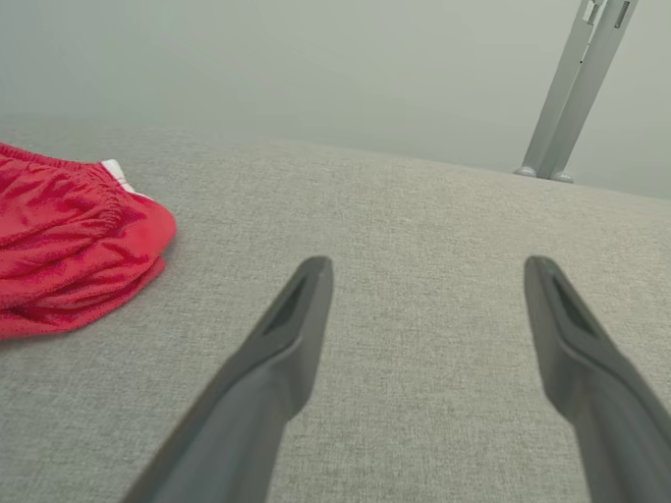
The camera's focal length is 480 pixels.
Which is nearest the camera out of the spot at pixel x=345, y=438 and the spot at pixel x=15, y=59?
The spot at pixel x=345, y=438

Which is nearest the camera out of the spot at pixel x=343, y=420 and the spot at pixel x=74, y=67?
The spot at pixel x=343, y=420

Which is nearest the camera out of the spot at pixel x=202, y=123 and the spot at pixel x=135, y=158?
The spot at pixel x=135, y=158

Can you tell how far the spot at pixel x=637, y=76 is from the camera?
62.5 centimetres

